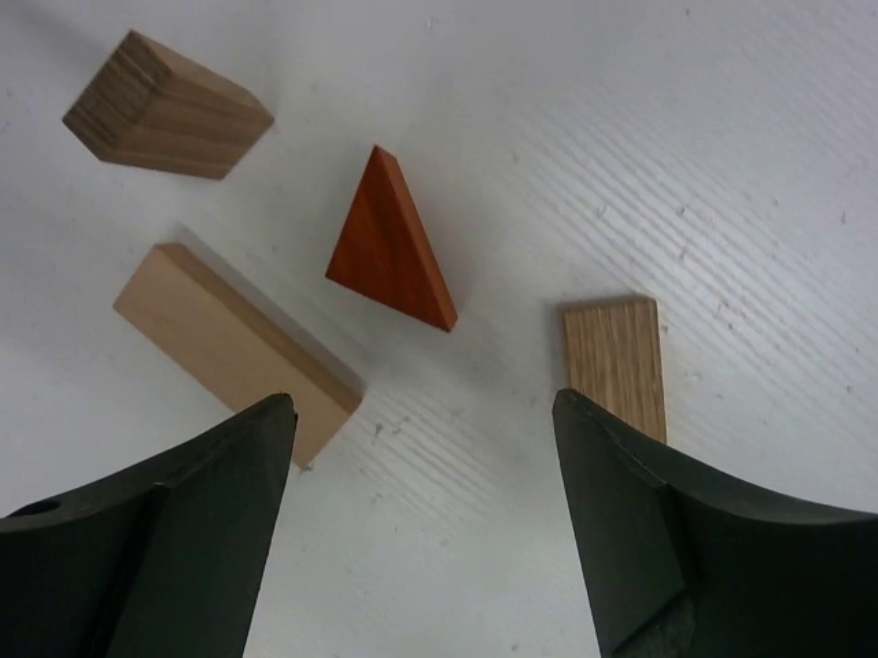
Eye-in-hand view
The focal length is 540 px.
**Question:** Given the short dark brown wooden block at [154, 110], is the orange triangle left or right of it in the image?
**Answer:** right

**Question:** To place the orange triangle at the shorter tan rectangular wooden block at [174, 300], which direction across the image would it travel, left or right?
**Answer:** left

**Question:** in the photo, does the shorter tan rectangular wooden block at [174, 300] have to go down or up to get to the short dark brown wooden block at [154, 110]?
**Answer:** up

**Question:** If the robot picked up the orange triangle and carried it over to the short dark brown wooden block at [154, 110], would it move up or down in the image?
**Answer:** up

